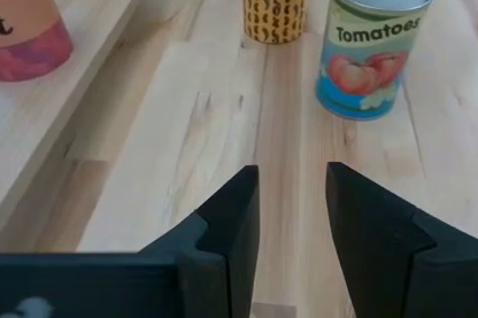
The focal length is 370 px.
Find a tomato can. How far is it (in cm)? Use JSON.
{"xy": [371, 40], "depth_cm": 24.5}
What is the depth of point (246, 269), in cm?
7.4
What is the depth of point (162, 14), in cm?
40.0
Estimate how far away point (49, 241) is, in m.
0.222
